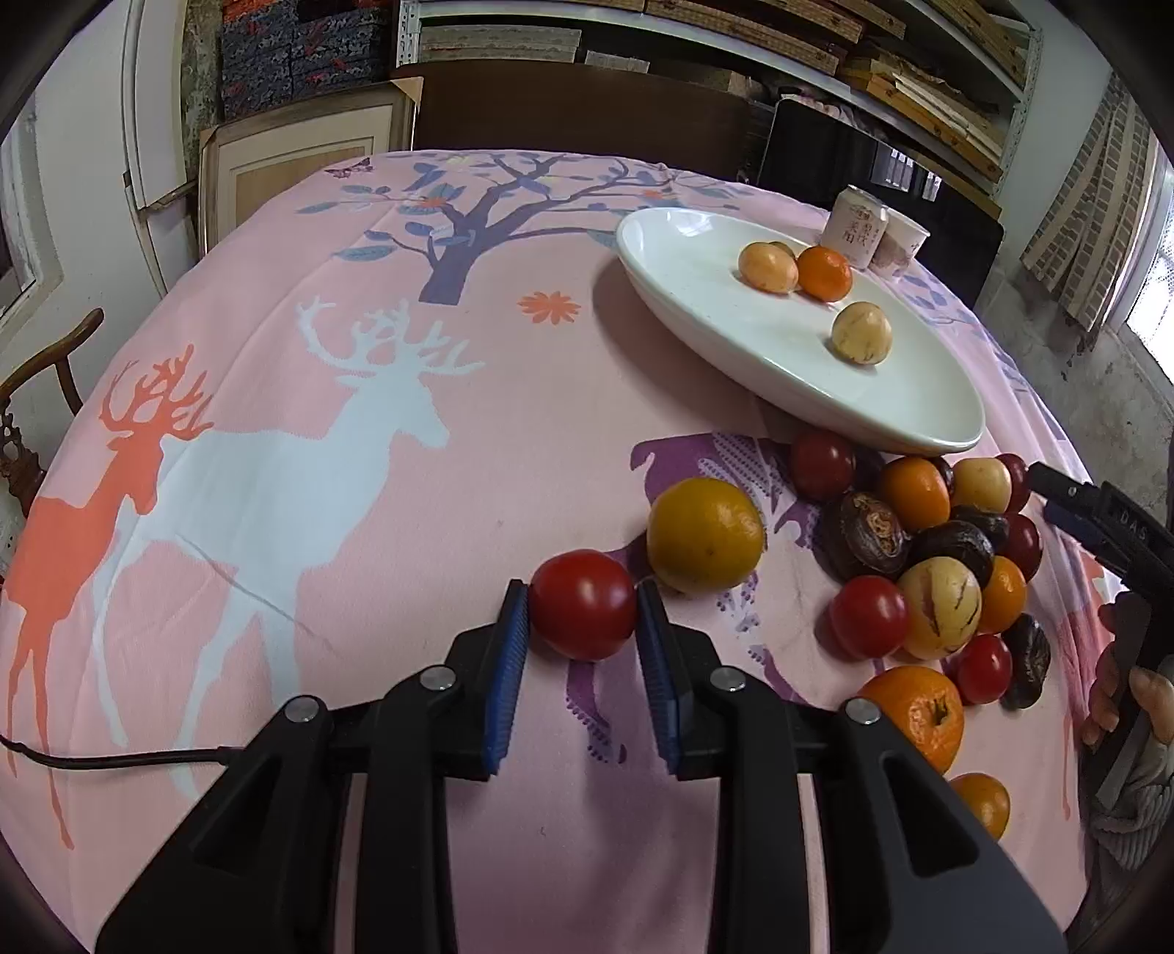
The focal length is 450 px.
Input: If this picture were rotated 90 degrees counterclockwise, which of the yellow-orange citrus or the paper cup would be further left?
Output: the paper cup
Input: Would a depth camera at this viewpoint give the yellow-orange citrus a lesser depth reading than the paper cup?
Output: yes
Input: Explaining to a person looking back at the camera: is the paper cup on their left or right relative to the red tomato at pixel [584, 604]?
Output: left
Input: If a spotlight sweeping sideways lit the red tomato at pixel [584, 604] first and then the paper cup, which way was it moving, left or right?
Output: right
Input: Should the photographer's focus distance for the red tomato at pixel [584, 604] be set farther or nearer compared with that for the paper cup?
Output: nearer
